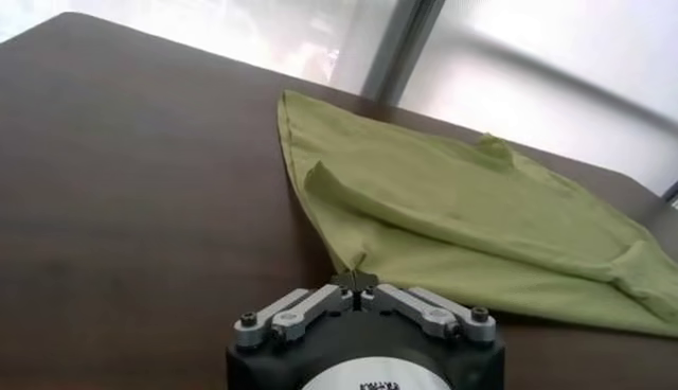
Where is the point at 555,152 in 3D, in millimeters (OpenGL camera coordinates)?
(654, 134, -1050)

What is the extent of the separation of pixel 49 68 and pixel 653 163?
1.592 meters

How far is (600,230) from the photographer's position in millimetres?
498

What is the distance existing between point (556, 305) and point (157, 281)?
1.062 feet

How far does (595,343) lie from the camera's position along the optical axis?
0.970 feet

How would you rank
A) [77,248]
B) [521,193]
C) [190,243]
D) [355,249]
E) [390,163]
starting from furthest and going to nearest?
[521,193] → [390,163] → [355,249] → [190,243] → [77,248]

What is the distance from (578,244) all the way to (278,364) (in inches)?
17.65

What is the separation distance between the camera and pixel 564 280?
35.1cm

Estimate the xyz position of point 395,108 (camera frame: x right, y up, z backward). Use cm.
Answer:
(9.9, 15.6, -62.1)

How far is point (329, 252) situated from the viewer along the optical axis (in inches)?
10.63

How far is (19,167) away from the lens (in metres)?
0.227

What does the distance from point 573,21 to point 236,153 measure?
2.886 feet

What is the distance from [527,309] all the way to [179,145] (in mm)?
334

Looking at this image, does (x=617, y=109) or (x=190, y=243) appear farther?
(x=617, y=109)

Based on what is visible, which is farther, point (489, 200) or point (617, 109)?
point (617, 109)

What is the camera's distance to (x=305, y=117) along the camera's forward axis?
44.0 centimetres

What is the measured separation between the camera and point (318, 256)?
26.5cm

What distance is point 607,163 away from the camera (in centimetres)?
113.4

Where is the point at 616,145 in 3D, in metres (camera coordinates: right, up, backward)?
(0.873, 0.160, -1.091)

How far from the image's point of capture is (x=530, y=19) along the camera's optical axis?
782 mm

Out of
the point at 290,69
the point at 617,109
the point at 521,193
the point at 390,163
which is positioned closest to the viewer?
the point at 390,163

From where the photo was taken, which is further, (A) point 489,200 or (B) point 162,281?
(A) point 489,200

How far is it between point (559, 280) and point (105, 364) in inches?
15.02
